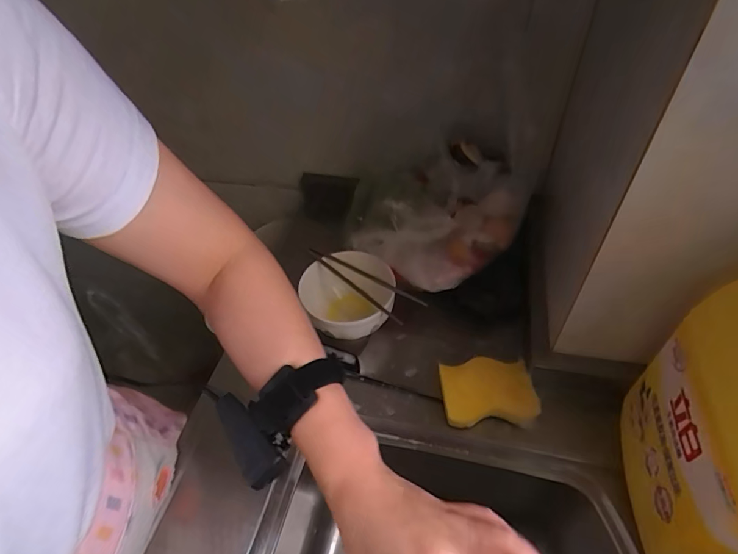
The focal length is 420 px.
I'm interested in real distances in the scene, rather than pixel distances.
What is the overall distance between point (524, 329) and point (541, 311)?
33 millimetres

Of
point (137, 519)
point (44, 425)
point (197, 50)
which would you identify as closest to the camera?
point (44, 425)

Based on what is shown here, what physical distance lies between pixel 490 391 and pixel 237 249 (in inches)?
12.45

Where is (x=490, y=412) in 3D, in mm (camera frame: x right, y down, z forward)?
(136, 152, 474)

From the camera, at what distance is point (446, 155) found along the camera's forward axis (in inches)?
23.35

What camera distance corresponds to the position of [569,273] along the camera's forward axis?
1.719 ft

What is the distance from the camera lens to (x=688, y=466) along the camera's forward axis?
12.94 inches

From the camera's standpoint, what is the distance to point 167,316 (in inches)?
49.41

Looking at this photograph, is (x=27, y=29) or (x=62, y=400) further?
(x=62, y=400)

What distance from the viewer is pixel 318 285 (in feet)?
1.94

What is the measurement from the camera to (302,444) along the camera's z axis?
0.29m

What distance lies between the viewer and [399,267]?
0.57m

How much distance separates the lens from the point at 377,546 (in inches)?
10.08

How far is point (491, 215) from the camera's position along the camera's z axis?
21.20 inches

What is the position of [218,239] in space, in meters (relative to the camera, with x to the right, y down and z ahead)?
(-0.109, -0.027, 0.307)

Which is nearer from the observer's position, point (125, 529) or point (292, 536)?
point (125, 529)

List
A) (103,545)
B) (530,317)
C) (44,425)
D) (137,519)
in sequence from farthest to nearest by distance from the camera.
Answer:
1. (530,317)
2. (137,519)
3. (103,545)
4. (44,425)

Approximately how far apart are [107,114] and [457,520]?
314 millimetres

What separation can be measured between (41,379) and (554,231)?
1.609ft

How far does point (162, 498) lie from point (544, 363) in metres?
0.44

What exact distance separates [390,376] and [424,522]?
10.65 inches

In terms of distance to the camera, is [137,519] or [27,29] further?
[137,519]

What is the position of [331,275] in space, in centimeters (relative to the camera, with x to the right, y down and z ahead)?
(-5.1, -0.2, 57.9)
